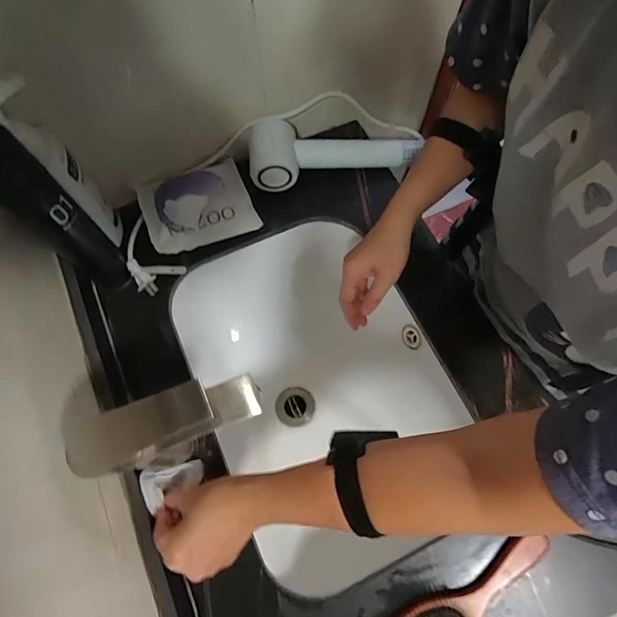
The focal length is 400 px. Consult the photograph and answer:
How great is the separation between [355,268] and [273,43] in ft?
0.91

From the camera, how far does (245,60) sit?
48.1 centimetres

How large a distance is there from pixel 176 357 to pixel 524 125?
52.4 centimetres

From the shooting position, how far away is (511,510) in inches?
10.86

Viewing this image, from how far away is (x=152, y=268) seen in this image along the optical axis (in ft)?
1.82

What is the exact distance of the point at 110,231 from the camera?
21.20 inches

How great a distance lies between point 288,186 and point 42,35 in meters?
0.31

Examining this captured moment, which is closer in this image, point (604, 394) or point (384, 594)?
point (604, 394)

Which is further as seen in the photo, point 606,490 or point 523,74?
point 523,74

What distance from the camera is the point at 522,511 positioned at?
273 mm

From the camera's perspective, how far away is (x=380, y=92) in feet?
2.07

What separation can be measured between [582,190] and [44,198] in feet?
1.52

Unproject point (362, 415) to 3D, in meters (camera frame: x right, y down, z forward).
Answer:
(0.086, 0.171, 0.643)

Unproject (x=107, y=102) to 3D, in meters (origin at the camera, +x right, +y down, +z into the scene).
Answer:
(-0.252, -0.258, 0.505)

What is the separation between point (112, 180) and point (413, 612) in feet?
2.09

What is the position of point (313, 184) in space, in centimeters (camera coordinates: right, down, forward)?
(0.7, -18.1, 59.0)

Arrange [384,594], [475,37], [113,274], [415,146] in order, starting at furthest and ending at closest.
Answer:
[415,146] → [113,274] → [384,594] → [475,37]

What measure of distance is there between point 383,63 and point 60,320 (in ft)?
1.87

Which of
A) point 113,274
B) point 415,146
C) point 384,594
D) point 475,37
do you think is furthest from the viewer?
point 415,146

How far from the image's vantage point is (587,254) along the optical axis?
29.4 cm

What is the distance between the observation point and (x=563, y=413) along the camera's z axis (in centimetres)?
25.4

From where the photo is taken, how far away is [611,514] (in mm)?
223

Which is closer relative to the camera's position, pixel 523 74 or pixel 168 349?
pixel 523 74
